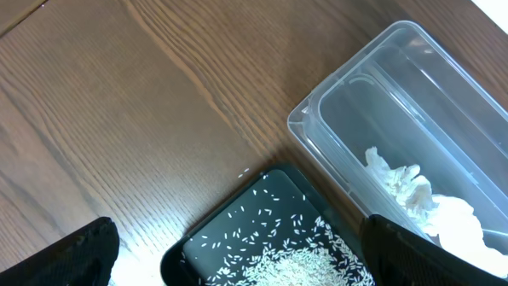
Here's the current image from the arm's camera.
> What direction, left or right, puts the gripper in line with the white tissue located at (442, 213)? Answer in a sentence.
From the hand's current position, the white tissue located at (442, 213) is to the right.
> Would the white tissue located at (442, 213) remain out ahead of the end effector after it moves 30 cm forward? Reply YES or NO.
NO.
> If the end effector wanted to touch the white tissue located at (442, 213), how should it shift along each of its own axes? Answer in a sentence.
In the gripper's frame, the offset from the fingertips to the white tissue located at (442, 213) is 22.4 cm right, 13.7 cm down and 15.8 cm forward.
